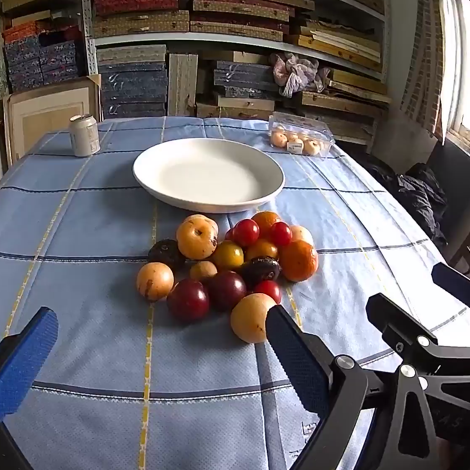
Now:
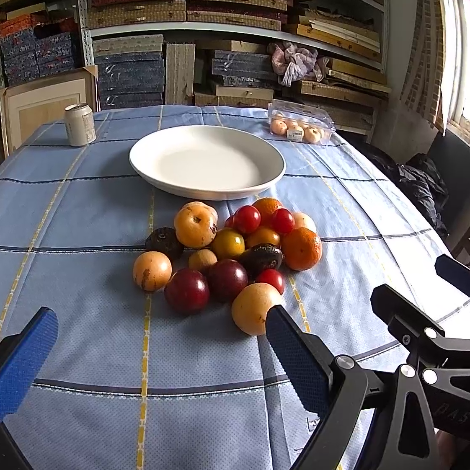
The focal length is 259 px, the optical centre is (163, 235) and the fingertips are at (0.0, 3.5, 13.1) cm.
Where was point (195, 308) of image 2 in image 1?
[196, 317]
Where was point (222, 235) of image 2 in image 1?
[222, 247]
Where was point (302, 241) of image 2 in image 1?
[299, 253]
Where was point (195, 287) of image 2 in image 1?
[196, 297]
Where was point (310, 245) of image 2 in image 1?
[307, 257]
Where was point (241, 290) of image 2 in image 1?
[240, 300]
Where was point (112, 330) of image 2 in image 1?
[116, 337]
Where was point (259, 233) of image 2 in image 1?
[257, 246]
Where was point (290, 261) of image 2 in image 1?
[288, 273]
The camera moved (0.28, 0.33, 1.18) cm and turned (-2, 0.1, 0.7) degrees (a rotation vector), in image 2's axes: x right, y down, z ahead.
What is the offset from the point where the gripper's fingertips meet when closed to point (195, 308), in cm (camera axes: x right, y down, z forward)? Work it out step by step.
Match in image 1: (196, 317)
Lens distortion: small
Without the rotation = (196, 317) rotated by (2, -0.1, -0.7) degrees = (196, 307)
Parallax in x = 196 − 195 = 1 px, too small to triangulate
Depth by eye ≈ 22.1 cm
Right of the camera ≈ 2.8 cm
Down from the camera ≈ 6.4 cm
Offset = (right, down, depth) − fingertips = (2.8, 6.4, 22.1) − (0.0, 3.5, 13.1) = (2.8, 2.9, 9.0) cm
Between the fingers? no
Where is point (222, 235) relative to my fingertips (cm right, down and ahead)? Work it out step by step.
Match in image 1: (222, 247)
Lens distortion: small
Without the rotation = (222, 247) rotated by (2, -0.1, -0.7) degrees = (222, 237)
Parallax in y = 237 − 235 = 2 px, too small to triangulate
Depth by eye ≈ 26.7 cm
Right of the camera = (x − centre x) × depth ÷ focal length = (222 − 163) × 26.7 ÷ 259 = 6.1 cm
Down from the camera = (y − centre y) × depth ÷ focal length = (235 − 235) × 26.7 ÷ 259 = 0.0 cm
Offset = (right, down, depth) − fingertips = (6.1, 0.0, 26.7) − (0.0, 3.5, 13.1) = (6.1, -3.5, 13.6) cm
Between the fingers? no
